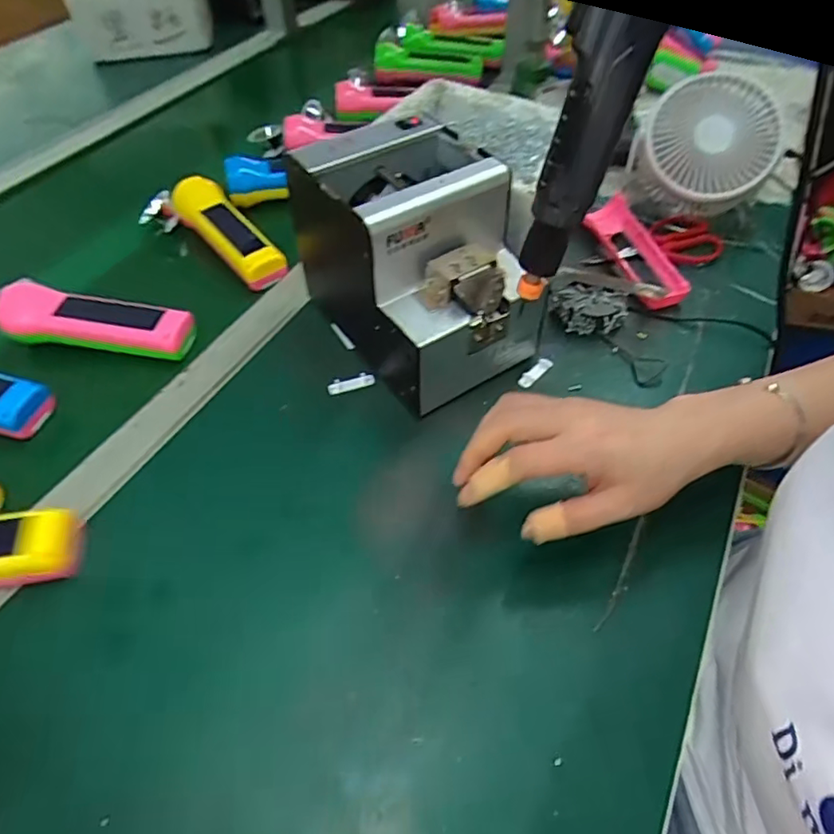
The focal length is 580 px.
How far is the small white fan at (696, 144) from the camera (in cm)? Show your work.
Opposite edges: (632, 147), (784, 147)
Physical span: about 14.7 cm
Apparent span = 784 - 632 = 152 px
Depth = focal length * physical span / apparent span = 580 * 14.7 / 152 = 56.1 cm
